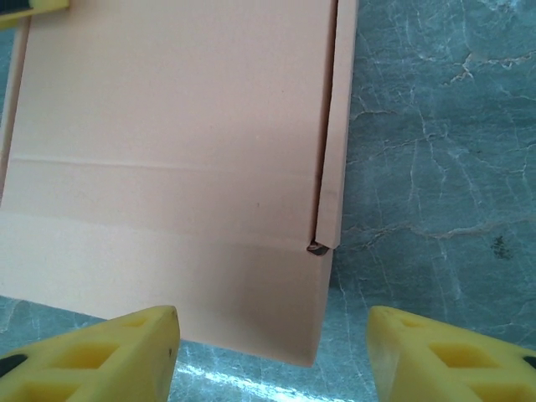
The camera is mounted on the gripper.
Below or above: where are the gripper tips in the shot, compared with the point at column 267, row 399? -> Above
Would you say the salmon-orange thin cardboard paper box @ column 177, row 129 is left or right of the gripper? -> Left
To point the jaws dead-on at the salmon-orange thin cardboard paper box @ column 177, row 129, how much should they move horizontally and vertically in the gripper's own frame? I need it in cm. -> 3.7 cm to the left; 4.1 cm up
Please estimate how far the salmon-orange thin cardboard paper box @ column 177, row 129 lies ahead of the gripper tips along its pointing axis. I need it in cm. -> 5.8 cm
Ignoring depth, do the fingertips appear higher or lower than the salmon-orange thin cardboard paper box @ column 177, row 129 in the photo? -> Lower
